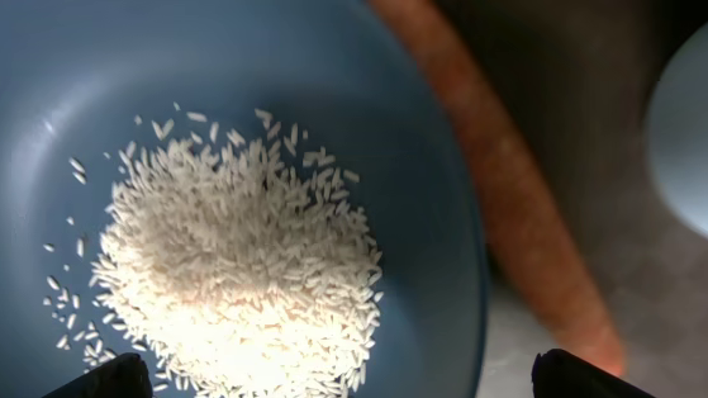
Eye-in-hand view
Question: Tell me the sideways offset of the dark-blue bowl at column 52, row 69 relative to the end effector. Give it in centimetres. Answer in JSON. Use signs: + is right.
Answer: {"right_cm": -10}

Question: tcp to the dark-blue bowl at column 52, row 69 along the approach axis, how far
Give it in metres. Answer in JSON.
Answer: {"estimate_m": 0.08}

